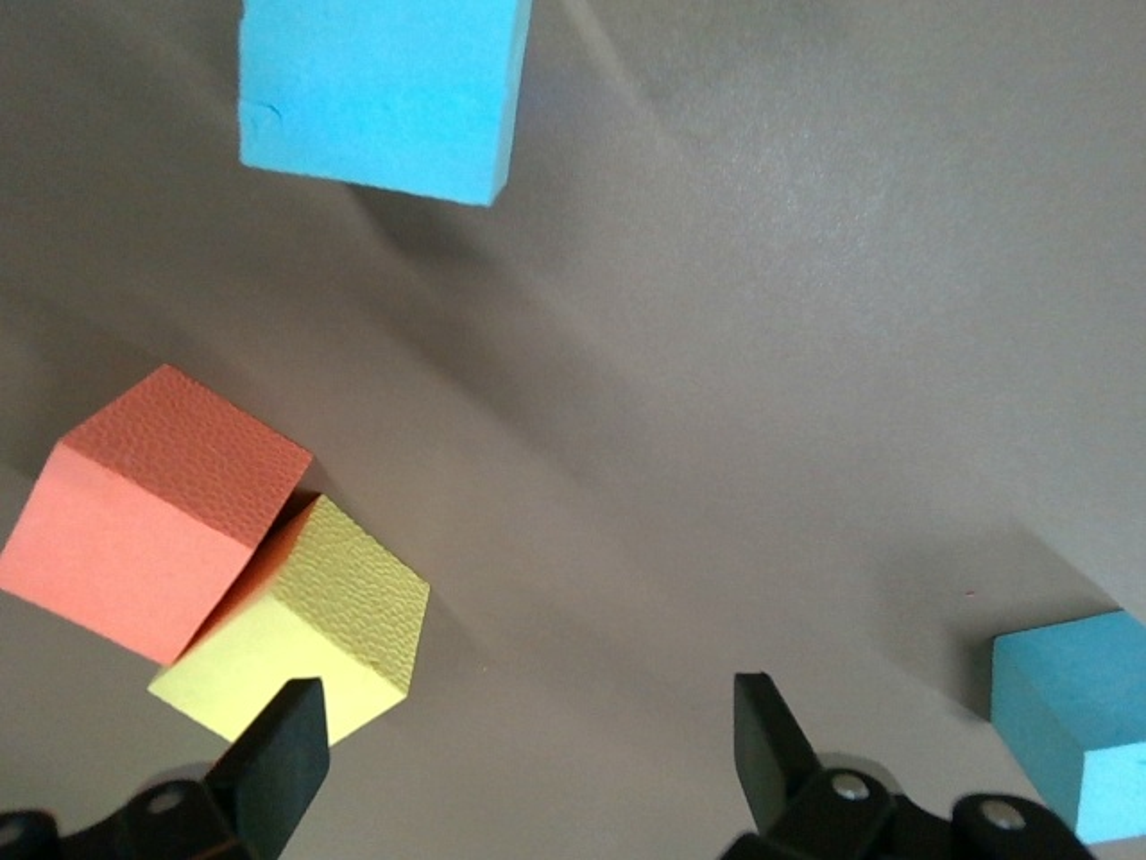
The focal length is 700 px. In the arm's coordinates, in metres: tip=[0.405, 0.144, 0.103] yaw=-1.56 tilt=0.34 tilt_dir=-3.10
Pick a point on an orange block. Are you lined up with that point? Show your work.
Orange block: at (153, 502)
Where the gripper would land: (540, 466)
Gap right in the picture ~ -0.109 m
Gap up in the picture ~ 0.023 m (measured parallel to the ground, though from here the point appears below the landing spot)
Picture right, in the arm's axes = (cos(yaw), sin(yaw)) = (cos(-1.56), sin(-1.56)) = (0.011, -1.000)
Picture up, in the arm's axes = (-sin(yaw), cos(yaw)) = (1.000, 0.011)
Move = gap right * picture right + gap up * picture up = -0.109 * (0.011, -1.000) + 0.023 * (1.000, 0.011) = (0.022, 0.109) m
New position = tip + move = (0.405, 0.144) + (0.022, 0.109) = (0.427, 0.253) m
Length of the move = sqrt(0.022**2 + 0.109**2) = 0.111 m
Lined up (within 0.02 m)? 0.111 >= 0.02, so no
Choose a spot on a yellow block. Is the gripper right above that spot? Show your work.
Yellow block: at (324, 608)
Where the gripper would land: (540, 466)
Gap right in the picture ~ -0.071 m
Gap up in the picture ~ -0.026 m
Picture right, in the arm's axes = (cos(yaw), sin(yaw)) = (cos(-1.56), sin(-1.56)) = (0.011, -1.000)
Picture up, in the arm's axes = (-sin(yaw), cos(yaw)) = (1.000, 0.011)
Move = gap right * picture right + gap up * picture up = -0.071 * (0.011, -1.000) + (-0.026) * (1.000, 0.011) = (-0.027, 0.071) m
New position = tip + move = (0.405, 0.144) + (-0.027, 0.071) = (0.378, 0.215) m
Length of the move = sqrt((-0.027)**2 + 0.071**2) = 0.076 m
Lined up (within 0.02 m)? 0.076 >= 0.02, so no
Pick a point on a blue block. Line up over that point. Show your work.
Blue block: at (384, 94)
Where the gripper would land: (540, 466)
Gap right in the picture ~ -0.030 m
Gap up in the picture ~ 0.127 m
Picture right, in the arm's axes = (cos(yaw), sin(yaw)) = (cos(-1.56), sin(-1.56)) = (0.011, -1.000)
Picture up, in the arm's axes = (-sin(yaw), cos(yaw)) = (1.000, 0.011)
Move = gap right * picture right + gap up * picture up = -0.030 * (0.011, -1.000) + 0.127 * (1.000, 0.011) = (0.127, 0.031) m
New position = tip + move = (0.405, 0.144) + (0.127, 0.031) = (0.532, 0.175) m
Length of the move = sqrt(0.127**2 + 0.031**2) = 0.131 m
Lined up before moving (within 0.02 m)? 0.131 >= 0.02, so no
